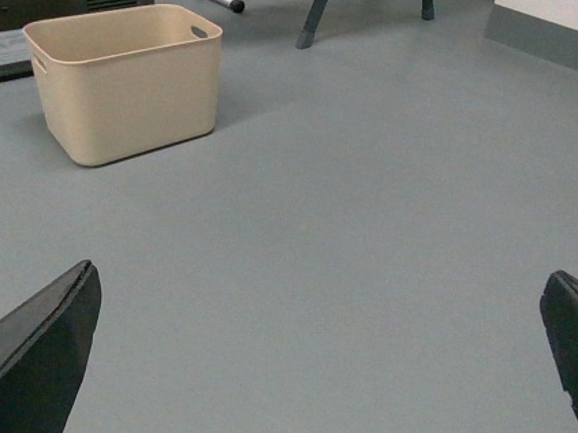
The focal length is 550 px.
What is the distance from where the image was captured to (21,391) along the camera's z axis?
75 mm

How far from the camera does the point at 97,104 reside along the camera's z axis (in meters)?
1.02

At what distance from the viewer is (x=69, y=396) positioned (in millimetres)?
90

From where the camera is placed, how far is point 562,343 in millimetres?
96

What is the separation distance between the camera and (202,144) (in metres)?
1.22

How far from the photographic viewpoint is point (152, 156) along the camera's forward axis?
3.807 ft

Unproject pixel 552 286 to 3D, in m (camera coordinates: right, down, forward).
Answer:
(0.048, 0.013, 0.101)

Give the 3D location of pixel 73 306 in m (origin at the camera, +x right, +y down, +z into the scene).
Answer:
(-0.035, 0.014, 0.087)

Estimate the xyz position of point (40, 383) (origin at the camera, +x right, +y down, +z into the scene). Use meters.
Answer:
(-0.036, 0.024, 0.080)

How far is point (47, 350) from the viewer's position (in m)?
0.08

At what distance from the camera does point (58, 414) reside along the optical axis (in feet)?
0.28

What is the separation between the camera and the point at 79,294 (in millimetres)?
90
